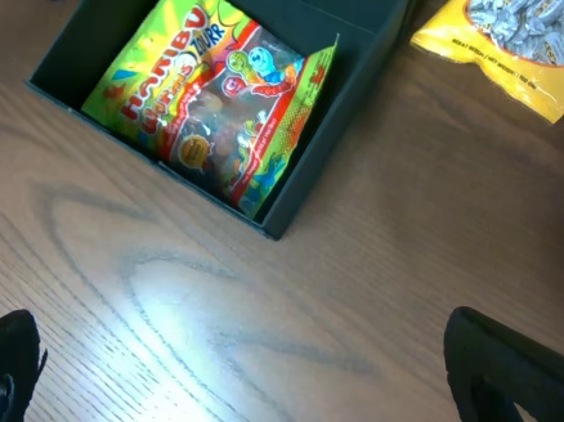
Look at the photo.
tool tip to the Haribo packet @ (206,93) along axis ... 24.4 centimeters.
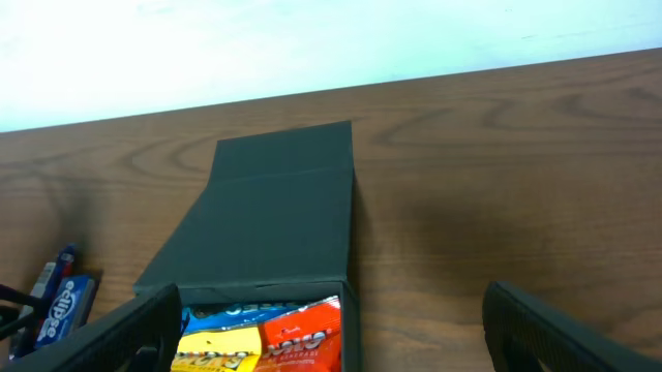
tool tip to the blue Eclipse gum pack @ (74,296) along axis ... 22.5 centimeters.
